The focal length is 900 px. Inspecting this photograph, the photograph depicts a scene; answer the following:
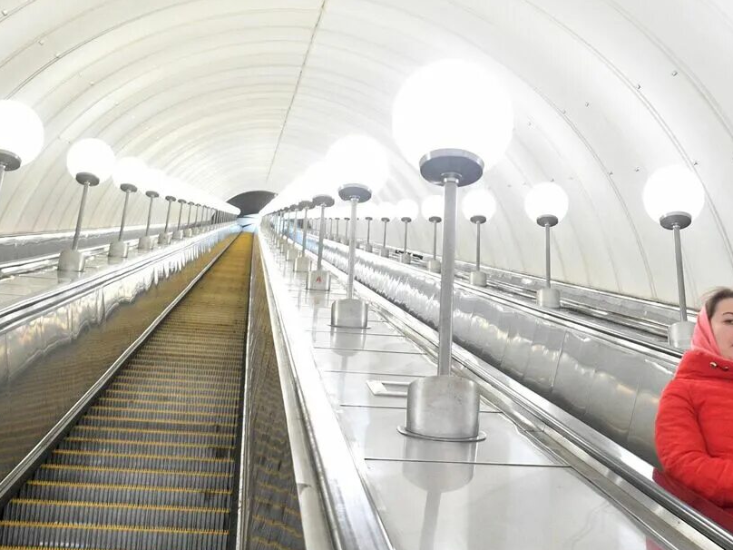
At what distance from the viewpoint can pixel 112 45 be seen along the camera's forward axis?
1621 centimetres

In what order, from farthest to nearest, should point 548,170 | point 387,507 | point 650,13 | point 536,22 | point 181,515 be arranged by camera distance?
point 548,170 > point 536,22 > point 650,13 > point 181,515 > point 387,507

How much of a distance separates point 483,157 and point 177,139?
89.4 feet

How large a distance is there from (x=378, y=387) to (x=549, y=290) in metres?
8.11

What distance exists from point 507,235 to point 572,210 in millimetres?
6000

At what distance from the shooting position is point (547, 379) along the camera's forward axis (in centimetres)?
899

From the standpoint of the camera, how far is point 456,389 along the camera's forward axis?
4.16 meters

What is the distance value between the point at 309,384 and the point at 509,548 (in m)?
2.33

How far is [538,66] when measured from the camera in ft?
46.7

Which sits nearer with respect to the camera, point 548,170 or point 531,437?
point 531,437

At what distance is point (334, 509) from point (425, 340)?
5.68 meters

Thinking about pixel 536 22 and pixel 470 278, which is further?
pixel 470 278

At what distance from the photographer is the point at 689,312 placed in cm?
1191

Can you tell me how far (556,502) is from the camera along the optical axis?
3153 mm

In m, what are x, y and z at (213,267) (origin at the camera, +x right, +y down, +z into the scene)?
(-5.65, -0.35, 37.20)

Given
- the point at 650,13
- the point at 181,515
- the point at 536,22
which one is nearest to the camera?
the point at 181,515

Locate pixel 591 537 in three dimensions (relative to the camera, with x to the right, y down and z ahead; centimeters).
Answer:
(70, 82, 276)

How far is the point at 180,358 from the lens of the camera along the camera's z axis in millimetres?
13814

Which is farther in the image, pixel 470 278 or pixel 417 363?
pixel 470 278

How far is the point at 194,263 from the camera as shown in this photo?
31.7 metres

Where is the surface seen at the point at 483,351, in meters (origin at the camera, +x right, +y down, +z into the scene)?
(1.53, 0.98, 11.60)

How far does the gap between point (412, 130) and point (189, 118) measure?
77.4ft

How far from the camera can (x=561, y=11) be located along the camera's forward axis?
11918mm
